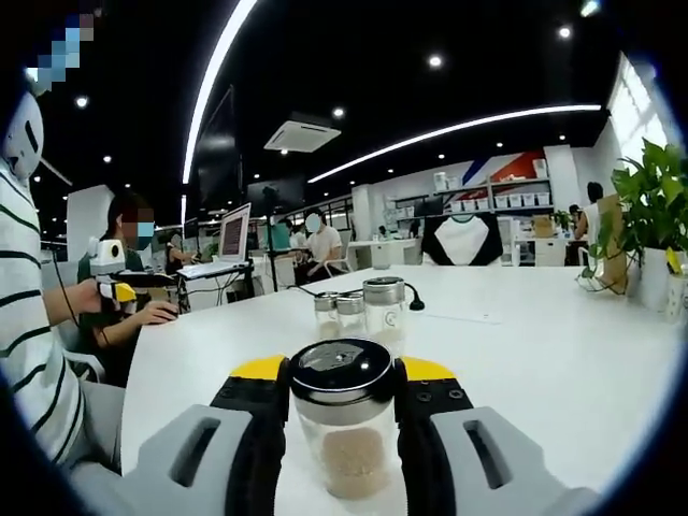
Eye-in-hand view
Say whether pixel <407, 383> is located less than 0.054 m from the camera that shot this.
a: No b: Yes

a: No

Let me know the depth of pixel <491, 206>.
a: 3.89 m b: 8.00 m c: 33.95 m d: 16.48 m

a: 3.89 m

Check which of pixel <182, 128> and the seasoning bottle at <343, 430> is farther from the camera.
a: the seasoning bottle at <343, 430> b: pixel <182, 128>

b: pixel <182, 128>

